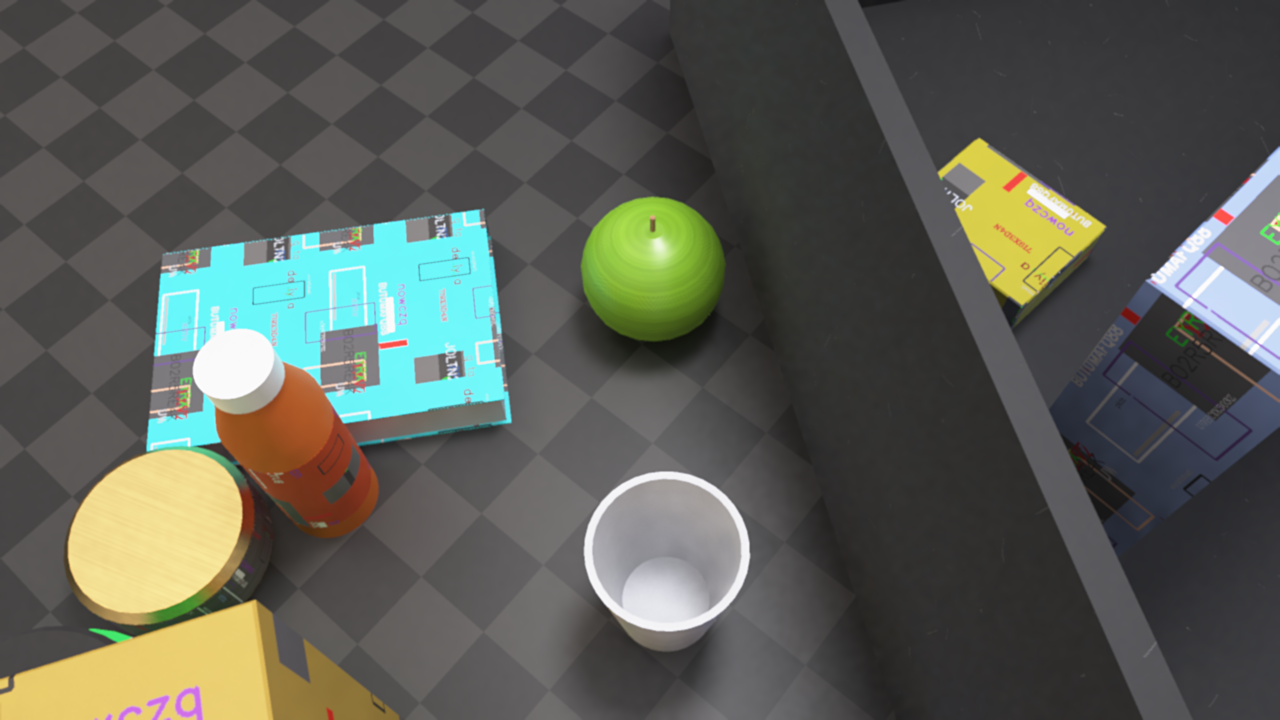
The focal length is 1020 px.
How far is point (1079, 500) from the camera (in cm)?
26.3
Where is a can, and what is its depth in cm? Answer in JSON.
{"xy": [168, 540], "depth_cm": 45.7}
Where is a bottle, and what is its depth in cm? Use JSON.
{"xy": [286, 434], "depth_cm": 40.7}
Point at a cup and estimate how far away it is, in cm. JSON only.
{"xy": [666, 557], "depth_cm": 48.1}
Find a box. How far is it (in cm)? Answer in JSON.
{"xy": [1017, 227], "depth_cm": 53.7}
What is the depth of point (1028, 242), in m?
0.53
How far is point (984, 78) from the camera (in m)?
0.63
